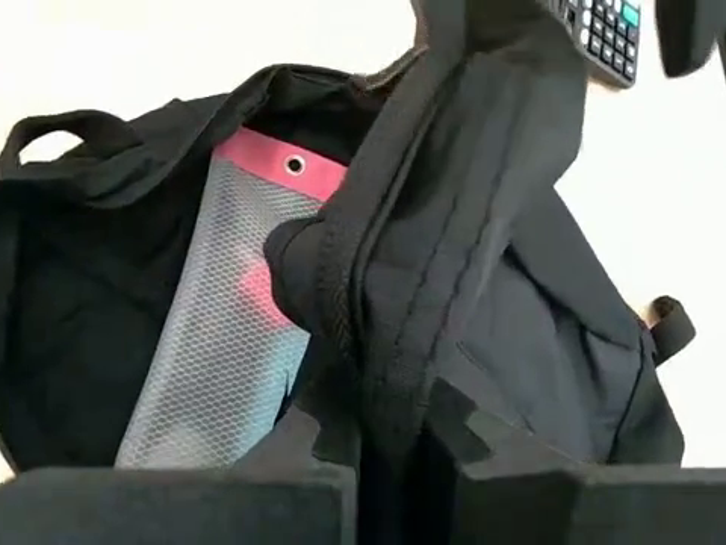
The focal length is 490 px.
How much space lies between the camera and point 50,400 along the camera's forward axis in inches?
10.51

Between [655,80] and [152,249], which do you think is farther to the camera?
[655,80]

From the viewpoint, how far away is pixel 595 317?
38.9 centimetres

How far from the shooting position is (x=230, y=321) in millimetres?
281

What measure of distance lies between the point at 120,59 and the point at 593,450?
455mm

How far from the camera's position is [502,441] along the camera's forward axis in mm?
65

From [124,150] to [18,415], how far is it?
0.536 ft

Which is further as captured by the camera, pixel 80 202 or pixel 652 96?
pixel 652 96

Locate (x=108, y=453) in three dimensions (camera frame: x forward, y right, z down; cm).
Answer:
(27.2, -14.9, 10.6)

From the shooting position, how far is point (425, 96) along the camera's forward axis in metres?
0.092

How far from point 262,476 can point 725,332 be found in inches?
23.82

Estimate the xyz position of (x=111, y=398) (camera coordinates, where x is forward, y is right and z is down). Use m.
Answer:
(0.277, -0.150, 0.075)

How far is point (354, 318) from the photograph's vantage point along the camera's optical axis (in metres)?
0.084

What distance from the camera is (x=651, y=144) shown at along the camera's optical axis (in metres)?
0.528

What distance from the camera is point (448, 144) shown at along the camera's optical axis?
9.1cm

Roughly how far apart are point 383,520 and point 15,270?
0.894 feet

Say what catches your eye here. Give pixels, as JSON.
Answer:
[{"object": "pink-topped mesh pouch", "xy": [218, 327]}]

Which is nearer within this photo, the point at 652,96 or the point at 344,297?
the point at 344,297
